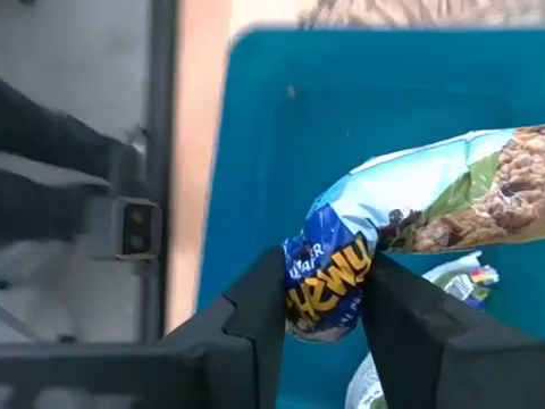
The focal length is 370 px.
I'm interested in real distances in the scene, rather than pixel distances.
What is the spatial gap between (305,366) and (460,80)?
0.212 metres

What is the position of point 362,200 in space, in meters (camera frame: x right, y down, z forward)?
(0.022, -0.001, 0.089)

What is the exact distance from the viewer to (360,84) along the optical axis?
251 millimetres

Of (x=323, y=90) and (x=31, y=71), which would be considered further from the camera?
(x=31, y=71)

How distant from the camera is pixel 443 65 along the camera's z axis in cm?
21.1

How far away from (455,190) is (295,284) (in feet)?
0.149

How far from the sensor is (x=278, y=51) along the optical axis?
0.224m

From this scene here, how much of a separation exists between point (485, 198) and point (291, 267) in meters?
0.050

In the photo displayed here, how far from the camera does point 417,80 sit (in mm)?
235

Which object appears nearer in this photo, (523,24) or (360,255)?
(360,255)

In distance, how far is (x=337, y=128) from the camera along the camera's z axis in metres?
0.258

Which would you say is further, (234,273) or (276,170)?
(276,170)

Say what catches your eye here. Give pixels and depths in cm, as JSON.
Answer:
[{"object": "blue granola bar", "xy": [455, 205], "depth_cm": 8.8}, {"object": "blue tray", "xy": [261, 170], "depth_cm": 26.5}]

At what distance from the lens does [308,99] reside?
264mm

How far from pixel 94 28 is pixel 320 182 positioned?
1307mm

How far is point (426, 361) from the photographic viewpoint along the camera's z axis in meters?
0.061

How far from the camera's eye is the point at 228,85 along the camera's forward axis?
8.03 inches

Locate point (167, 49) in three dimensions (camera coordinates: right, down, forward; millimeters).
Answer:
(-86, -128, 305)
